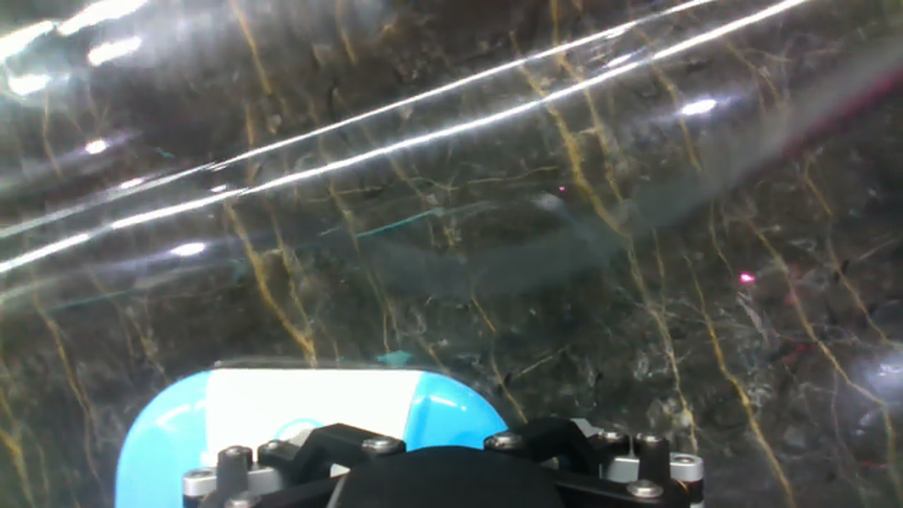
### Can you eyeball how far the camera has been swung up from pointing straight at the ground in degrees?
7°

